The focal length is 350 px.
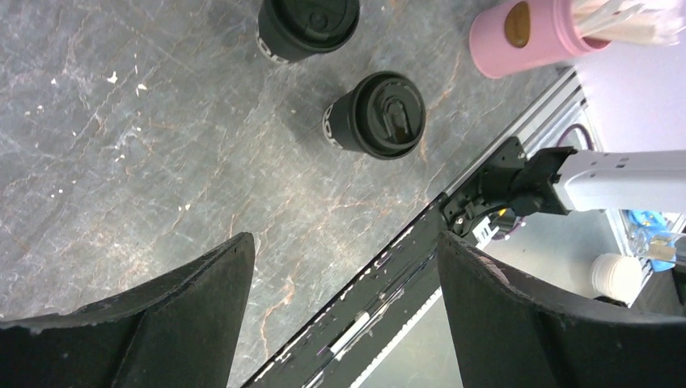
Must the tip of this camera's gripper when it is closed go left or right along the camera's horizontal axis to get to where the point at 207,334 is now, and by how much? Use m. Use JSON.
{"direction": "left", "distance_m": 0.038}

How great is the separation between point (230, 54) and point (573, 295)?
397 mm

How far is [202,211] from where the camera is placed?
1.268ft

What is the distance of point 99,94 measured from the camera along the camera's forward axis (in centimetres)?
33.5

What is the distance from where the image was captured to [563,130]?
2.168ft

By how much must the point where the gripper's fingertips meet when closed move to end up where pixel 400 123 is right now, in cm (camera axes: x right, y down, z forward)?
(5.3, -9.1, 20.1)

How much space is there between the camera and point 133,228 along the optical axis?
0.357m

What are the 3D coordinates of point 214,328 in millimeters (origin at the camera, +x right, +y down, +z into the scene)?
(-40, 40, 103)

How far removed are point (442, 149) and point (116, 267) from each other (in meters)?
0.445

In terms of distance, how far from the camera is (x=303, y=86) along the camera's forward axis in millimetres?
426

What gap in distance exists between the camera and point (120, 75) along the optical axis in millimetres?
341

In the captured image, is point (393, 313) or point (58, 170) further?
point (393, 313)

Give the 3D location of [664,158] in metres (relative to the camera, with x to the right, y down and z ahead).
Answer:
(0.318, -0.038, 0.348)

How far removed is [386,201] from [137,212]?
11.91 inches

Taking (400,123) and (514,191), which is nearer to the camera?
(400,123)

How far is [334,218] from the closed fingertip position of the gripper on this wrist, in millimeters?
311

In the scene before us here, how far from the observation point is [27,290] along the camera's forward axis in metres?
0.323

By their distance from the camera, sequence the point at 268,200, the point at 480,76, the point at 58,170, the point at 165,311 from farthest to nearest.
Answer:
the point at 480,76
the point at 268,200
the point at 58,170
the point at 165,311

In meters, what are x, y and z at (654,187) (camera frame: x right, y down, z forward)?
(0.303, -0.007, 0.342)

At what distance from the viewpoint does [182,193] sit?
375 mm

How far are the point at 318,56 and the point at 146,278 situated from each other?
0.319 metres

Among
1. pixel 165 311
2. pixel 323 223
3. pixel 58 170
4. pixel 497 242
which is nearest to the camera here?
pixel 165 311

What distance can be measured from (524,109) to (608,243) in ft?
1.316

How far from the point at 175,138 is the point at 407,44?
32.8 cm

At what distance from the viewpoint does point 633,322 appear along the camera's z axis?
5.1cm

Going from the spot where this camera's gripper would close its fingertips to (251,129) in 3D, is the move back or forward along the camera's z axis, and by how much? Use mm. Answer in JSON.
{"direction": "forward", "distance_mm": 253}

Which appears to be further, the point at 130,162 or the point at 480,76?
the point at 480,76
